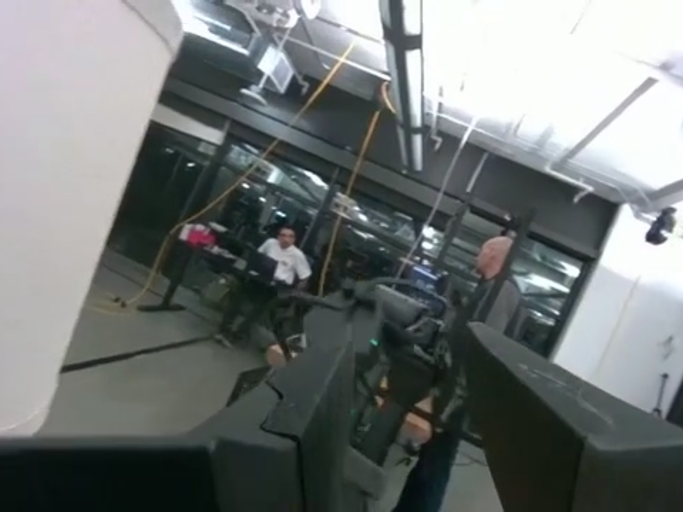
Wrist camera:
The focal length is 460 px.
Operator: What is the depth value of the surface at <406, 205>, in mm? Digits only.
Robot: 4899
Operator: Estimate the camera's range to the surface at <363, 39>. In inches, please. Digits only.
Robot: 155.6
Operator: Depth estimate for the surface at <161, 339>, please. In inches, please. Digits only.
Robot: 162.7
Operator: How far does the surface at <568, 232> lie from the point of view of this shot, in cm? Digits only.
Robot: 464.1
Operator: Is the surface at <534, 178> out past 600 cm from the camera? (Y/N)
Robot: N
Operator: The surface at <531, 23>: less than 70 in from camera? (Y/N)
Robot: N
